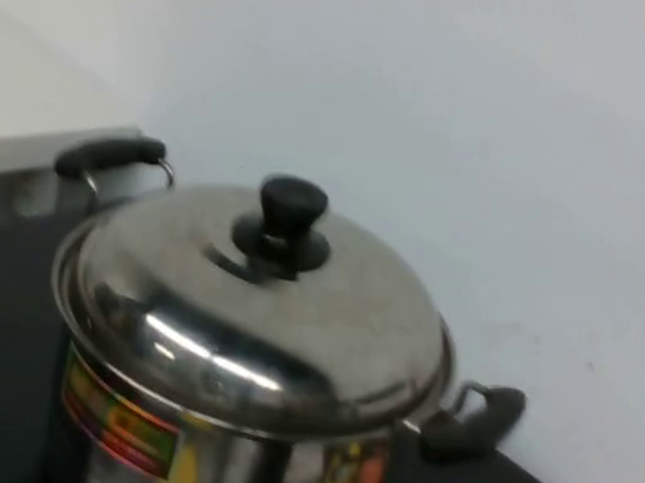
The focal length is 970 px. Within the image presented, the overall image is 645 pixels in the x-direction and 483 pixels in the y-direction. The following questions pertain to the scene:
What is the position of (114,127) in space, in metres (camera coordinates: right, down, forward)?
(-0.203, -0.111, 0.953)

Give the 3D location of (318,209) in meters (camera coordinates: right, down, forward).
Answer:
(-0.002, -0.017, 0.517)

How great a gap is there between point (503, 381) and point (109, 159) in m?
0.345

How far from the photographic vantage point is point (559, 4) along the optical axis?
2.185ft

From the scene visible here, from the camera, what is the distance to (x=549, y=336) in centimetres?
71.6

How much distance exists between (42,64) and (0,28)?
8.9cm

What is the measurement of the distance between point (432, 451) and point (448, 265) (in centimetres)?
30.9

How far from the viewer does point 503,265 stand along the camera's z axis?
730 mm

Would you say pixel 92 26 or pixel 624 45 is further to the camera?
pixel 92 26

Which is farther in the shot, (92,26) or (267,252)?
(92,26)

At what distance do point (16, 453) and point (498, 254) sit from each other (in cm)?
37.3

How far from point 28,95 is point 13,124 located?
2.66 inches

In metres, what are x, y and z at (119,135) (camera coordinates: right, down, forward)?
(-0.199, -0.104, 0.958)

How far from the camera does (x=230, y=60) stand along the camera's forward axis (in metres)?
0.872

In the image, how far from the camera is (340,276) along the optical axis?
53.3 centimetres

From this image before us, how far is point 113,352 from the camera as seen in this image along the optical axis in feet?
1.525

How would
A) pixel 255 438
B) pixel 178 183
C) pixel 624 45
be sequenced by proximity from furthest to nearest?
pixel 178 183 > pixel 624 45 > pixel 255 438

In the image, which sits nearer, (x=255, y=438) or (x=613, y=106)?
(x=255, y=438)

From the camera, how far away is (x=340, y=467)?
1.622ft

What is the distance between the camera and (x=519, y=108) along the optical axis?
2.293ft

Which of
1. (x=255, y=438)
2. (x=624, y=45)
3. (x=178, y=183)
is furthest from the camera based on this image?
(x=178, y=183)

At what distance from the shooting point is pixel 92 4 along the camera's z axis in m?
0.984

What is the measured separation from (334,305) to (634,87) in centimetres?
26.6
